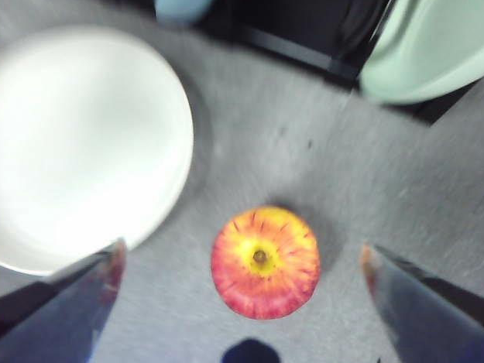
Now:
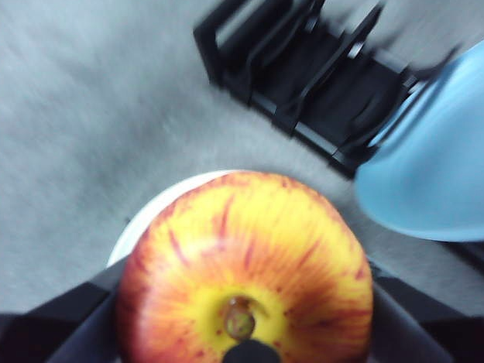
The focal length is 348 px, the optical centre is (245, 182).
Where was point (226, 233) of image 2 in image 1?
moved
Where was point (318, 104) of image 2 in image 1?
out of view
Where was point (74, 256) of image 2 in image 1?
out of view
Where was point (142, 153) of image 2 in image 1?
out of view
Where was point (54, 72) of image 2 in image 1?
out of view
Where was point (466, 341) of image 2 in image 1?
on the gripper
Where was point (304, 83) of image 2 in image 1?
out of view
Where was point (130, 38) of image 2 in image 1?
out of view
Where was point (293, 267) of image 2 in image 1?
moved
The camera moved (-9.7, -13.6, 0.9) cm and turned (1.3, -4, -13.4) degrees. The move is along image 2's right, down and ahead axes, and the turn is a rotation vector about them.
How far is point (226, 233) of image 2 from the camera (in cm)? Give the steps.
In image 1: it moved, so can't triangulate
Depth by eye ≈ 8.0 cm
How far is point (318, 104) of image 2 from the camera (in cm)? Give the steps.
In image 1: out of view, so can't triangulate
Depth by eye ≈ 32.2 cm
